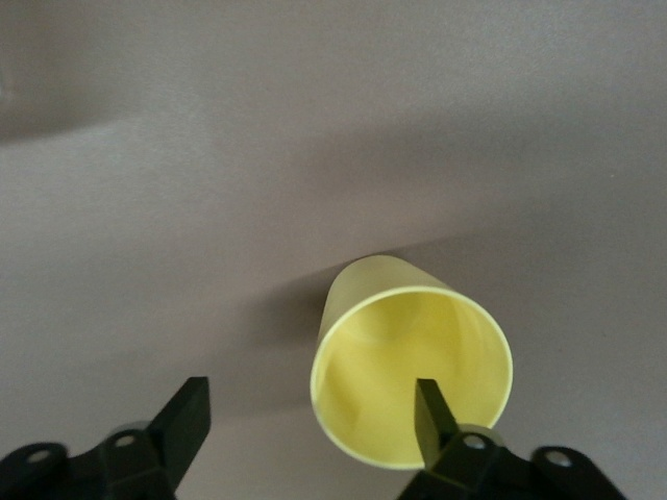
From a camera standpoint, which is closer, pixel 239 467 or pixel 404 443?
pixel 404 443

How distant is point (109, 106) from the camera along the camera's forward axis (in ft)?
0.638

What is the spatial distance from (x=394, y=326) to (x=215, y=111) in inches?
5.86

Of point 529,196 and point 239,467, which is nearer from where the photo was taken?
point 529,196

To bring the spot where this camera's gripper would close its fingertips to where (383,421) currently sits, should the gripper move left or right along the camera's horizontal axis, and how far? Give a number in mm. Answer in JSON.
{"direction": "right", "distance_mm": 31}

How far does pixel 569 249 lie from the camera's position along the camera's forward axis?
8.96 inches

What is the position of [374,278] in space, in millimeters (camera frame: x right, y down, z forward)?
(16, 10, 170)

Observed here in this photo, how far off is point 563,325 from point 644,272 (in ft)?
0.181

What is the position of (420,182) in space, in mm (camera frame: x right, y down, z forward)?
(44, -38, 213)

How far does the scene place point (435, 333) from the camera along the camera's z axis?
0.706ft

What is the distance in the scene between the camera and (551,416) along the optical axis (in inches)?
10.11

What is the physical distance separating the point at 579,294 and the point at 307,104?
18.8 cm

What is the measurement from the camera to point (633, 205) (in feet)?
0.732

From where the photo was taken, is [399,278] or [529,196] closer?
[399,278]

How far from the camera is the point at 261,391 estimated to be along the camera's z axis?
0.783 ft

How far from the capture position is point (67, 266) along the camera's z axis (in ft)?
0.697

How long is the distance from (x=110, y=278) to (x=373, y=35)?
0.184 m

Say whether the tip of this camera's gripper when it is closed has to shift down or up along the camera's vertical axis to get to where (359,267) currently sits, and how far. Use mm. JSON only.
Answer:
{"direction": "up", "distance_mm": 56}

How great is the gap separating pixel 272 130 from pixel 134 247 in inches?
3.74

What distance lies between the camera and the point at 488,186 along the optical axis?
21.6cm

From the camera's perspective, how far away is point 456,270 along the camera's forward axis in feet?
0.745

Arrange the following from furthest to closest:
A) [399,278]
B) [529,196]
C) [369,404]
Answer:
[529,196], [369,404], [399,278]

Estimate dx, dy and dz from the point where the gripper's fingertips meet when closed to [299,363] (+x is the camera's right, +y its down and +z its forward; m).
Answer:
(-0.011, 0.001, 0.072)

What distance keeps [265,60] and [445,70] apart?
8.9cm

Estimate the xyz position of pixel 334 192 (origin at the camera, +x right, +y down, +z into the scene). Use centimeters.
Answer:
(-0.1, -3.3, 21.1)

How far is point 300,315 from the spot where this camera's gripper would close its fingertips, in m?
0.070

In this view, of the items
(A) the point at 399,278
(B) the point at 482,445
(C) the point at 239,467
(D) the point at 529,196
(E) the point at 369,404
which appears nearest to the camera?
(B) the point at 482,445
